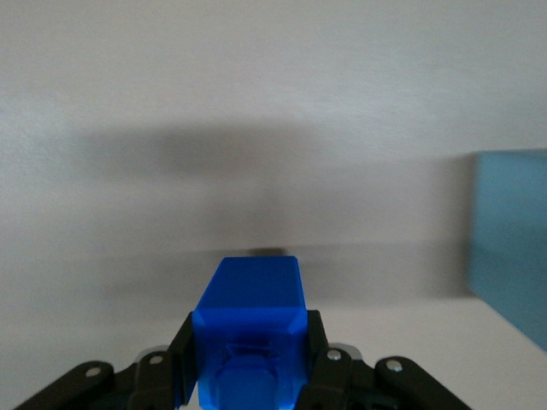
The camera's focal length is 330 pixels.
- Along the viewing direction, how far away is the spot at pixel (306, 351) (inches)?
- Estimated at 5.0 inches.
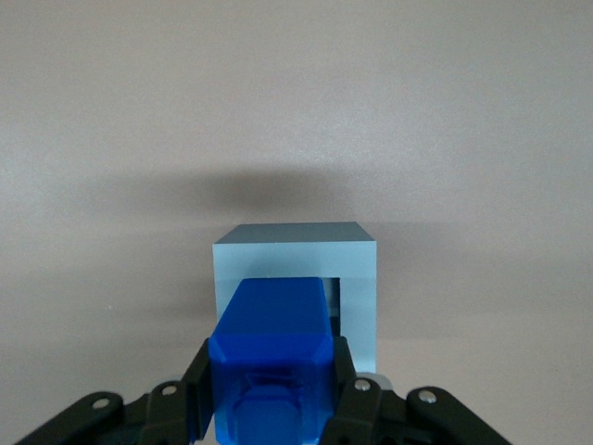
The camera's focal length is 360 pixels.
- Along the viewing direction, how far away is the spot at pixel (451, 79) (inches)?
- Estimated at 10.2 inches.
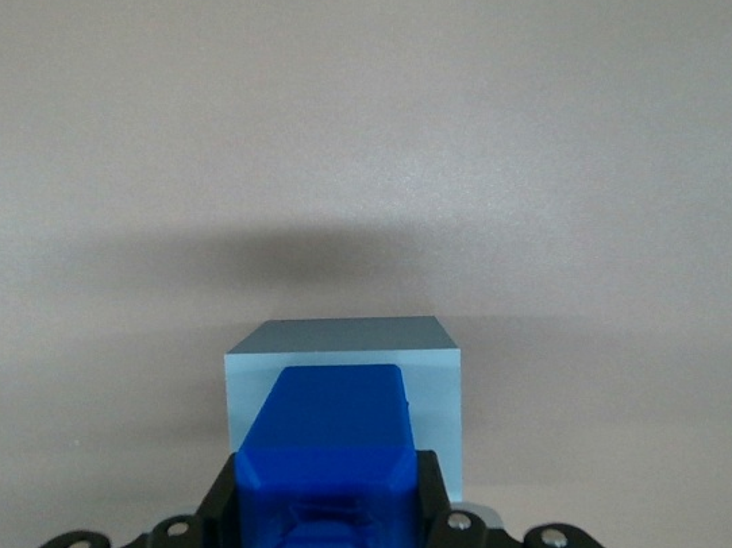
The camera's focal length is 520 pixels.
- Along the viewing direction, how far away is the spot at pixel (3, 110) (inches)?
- Estimated at 10.7 inches.
